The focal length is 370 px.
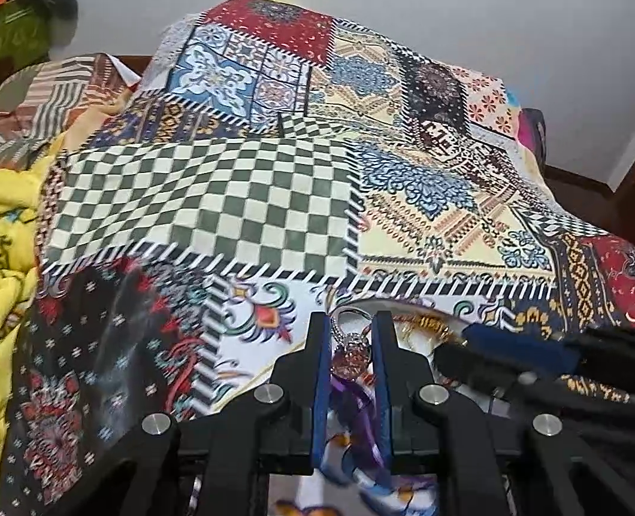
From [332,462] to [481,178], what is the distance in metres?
0.524

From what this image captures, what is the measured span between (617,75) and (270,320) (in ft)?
6.825

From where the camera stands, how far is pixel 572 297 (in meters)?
0.263

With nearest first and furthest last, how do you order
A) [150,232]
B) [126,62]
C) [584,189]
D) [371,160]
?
1. [150,232]
2. [371,160]
3. [126,62]
4. [584,189]

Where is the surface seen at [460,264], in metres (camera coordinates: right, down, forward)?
(0.102, 0.006, 0.250)

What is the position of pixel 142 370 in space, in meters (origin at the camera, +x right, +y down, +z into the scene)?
(-0.096, 0.062, 0.178)

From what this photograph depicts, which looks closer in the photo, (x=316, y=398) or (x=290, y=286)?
(x=316, y=398)

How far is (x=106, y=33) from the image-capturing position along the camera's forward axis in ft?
3.745

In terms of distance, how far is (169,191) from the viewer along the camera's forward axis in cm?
25.2

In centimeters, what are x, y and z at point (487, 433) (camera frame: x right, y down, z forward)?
(3.5, 3.8, 6.6)

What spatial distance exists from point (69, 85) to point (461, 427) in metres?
0.992

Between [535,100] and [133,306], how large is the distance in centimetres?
183.7

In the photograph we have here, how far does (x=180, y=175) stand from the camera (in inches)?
10.54

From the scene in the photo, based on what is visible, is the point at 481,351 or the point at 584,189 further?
the point at 584,189

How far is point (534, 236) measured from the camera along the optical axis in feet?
0.977

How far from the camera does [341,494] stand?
0.147m

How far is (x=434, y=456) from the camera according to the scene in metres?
0.068

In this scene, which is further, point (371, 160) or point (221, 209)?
point (371, 160)

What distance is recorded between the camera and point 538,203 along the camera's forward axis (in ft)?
1.711

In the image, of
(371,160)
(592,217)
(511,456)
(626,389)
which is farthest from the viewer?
(592,217)

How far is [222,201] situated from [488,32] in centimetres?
150.7

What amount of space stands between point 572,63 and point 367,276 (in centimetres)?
176.9

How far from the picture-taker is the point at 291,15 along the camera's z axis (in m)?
0.599
